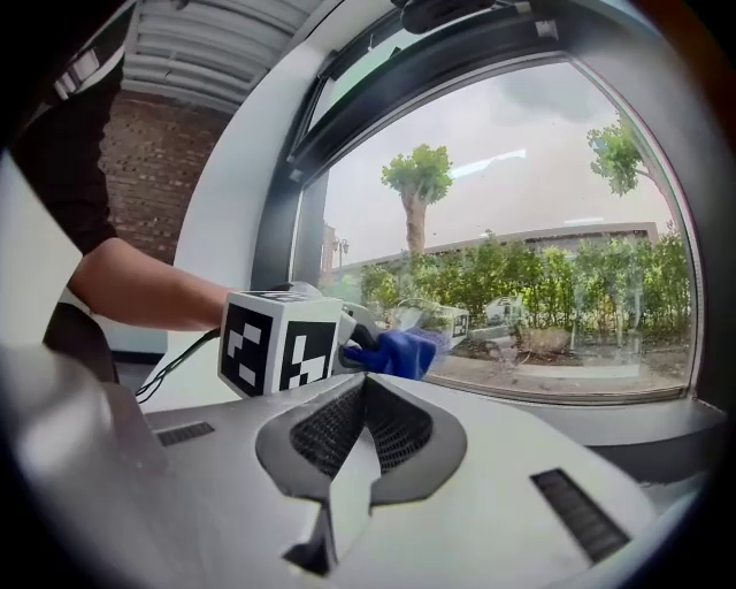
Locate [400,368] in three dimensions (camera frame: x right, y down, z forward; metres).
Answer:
(0.039, 0.091, 0.198)

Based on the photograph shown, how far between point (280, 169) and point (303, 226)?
0.767 feet

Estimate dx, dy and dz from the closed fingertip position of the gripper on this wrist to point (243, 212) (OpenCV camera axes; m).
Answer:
(-0.402, -0.318, 0.358)

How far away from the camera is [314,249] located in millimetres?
589

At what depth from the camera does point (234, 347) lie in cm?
9.1

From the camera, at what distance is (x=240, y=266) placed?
476mm

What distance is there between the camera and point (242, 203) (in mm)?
458

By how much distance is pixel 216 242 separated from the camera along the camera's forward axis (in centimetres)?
42.0

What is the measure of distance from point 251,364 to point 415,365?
0.178m

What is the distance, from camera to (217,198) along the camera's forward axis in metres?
0.402

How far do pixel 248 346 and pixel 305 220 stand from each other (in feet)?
1.923

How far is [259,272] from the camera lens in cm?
50.4

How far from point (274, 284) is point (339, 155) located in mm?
480

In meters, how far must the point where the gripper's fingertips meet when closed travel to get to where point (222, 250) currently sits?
0.582

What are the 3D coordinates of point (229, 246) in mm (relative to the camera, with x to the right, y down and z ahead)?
(-435, -146, 448)

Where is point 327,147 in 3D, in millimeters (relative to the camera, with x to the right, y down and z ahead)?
(-130, -462, 447)

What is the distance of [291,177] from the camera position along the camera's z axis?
53.4cm

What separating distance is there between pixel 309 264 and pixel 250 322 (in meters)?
0.530

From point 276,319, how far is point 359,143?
0.585 m

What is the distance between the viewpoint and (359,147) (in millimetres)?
452
